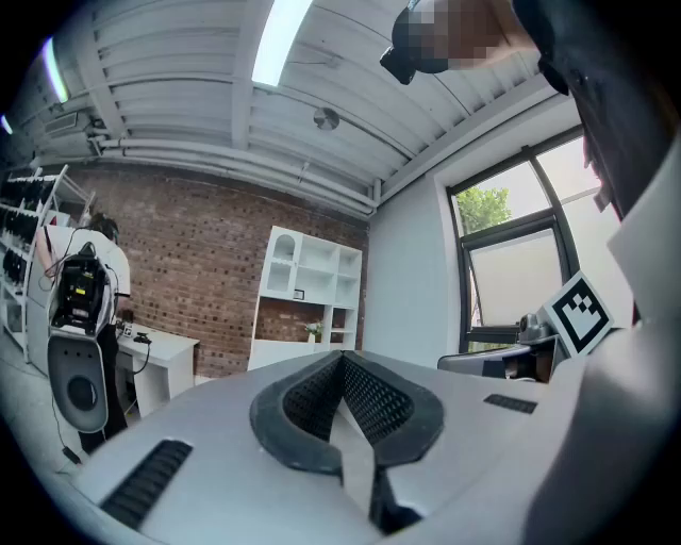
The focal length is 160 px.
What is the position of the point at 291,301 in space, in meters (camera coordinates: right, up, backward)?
(-0.546, -0.339, -1.679)

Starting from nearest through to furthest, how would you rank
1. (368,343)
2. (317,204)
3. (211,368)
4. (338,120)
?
(338,120), (211,368), (368,343), (317,204)

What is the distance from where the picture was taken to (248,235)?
1.587 meters

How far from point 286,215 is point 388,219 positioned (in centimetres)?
131.1

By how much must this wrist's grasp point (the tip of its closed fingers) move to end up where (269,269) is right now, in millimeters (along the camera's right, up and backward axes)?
(-636, 60, -1227)

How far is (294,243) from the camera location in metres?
1.518

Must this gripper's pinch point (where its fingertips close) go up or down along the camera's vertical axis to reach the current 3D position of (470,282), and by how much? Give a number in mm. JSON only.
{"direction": "down", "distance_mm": 57}

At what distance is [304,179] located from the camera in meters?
1.686

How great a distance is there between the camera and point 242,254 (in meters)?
1.523

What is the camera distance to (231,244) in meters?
1.485

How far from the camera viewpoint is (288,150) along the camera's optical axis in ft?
5.431

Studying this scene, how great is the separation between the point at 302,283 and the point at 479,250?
1868 mm

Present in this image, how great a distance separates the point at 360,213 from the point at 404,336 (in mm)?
1703

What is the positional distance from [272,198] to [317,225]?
25.70 inches

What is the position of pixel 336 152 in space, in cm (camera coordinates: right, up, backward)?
(-5.5, 140.7, -166.3)

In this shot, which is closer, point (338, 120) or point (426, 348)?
point (338, 120)

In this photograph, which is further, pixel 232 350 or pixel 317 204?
pixel 317 204

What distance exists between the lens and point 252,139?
145.1 cm

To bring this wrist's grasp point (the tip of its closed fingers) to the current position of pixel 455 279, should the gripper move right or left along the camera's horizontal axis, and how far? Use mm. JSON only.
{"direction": "right", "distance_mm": 1006}

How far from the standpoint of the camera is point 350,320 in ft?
5.691

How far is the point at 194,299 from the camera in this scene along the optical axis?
121.7 centimetres

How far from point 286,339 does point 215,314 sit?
762 millimetres

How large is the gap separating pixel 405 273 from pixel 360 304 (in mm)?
774

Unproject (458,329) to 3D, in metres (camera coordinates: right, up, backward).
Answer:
(0.995, -0.504, -1.150)

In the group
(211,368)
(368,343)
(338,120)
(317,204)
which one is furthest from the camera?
(317,204)

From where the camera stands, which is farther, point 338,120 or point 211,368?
point 211,368

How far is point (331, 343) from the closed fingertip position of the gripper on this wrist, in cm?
180.3
